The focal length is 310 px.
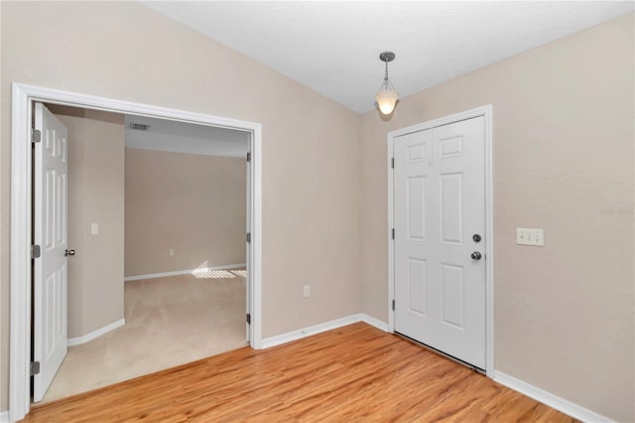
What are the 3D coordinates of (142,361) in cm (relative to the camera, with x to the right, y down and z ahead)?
(-154, 132, 269)

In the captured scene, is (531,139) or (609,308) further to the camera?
(531,139)

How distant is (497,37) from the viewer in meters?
2.13

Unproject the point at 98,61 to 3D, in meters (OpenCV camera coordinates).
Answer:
(-1.58, -1.09, 2.21)

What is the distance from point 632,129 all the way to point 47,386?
4.22m

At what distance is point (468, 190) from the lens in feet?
8.50

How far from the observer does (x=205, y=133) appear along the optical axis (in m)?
4.91

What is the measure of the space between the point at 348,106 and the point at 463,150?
1.47 metres

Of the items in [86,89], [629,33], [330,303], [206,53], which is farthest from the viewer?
[330,303]

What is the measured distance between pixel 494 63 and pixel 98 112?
3.83 meters

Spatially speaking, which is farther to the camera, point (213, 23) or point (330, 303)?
point (330, 303)

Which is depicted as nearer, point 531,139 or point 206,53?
point 531,139

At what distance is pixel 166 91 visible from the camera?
2.49 m

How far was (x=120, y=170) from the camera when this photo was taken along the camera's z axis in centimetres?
353

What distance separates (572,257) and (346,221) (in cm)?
209

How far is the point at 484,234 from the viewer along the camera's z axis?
2.48 m

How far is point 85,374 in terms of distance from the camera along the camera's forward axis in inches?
97.0

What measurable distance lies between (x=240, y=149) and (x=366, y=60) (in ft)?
13.5

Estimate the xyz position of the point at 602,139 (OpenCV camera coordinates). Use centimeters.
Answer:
(176, -44, 189)

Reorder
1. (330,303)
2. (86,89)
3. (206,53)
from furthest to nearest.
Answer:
(330,303) → (206,53) → (86,89)

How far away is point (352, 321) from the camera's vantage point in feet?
11.9

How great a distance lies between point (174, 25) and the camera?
8.29 feet

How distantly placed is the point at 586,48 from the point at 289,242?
8.90ft
